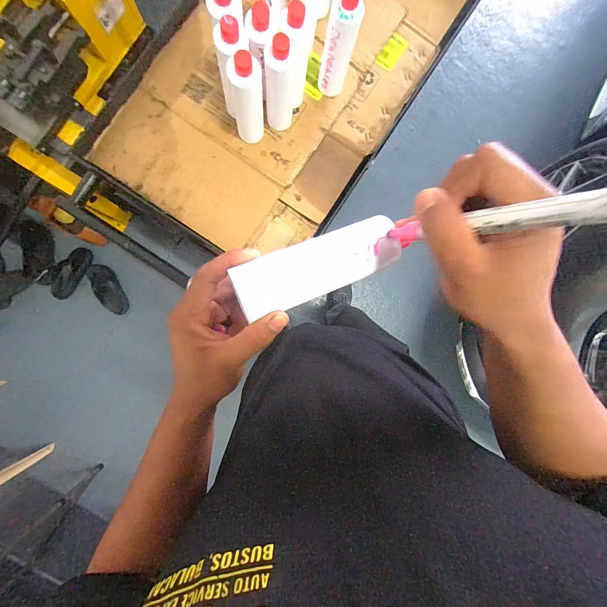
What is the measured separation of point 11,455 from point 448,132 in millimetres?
2624

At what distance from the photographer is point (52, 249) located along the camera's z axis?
128.4cm

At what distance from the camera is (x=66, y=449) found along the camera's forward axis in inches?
53.11

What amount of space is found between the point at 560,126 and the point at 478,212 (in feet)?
6.168

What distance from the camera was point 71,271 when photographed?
1258mm

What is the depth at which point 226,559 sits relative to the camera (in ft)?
0.574

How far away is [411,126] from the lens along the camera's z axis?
1403mm

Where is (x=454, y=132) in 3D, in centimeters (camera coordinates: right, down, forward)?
(79.1, -89.5, 147.5)

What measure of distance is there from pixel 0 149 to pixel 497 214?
126.7 cm

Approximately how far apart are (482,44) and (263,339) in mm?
2101

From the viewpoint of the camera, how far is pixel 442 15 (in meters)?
0.655

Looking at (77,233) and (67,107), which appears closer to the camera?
(67,107)

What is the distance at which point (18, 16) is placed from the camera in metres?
0.667

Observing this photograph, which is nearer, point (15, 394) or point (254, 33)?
point (254, 33)

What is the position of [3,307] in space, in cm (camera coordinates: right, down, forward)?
(-133.7, 1.7, 125.6)

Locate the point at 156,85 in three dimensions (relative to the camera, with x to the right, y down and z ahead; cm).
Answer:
(-28.0, -41.6, 53.7)

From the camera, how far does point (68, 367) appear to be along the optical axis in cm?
133.8

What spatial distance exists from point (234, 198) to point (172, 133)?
0.548ft

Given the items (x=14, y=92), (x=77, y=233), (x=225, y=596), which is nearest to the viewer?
(x=225, y=596)

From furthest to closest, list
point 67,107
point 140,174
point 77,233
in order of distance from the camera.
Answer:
point 77,233 → point 67,107 → point 140,174

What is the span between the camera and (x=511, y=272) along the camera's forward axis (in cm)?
17.7

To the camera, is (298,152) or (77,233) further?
(77,233)

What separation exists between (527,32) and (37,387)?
2.975 meters
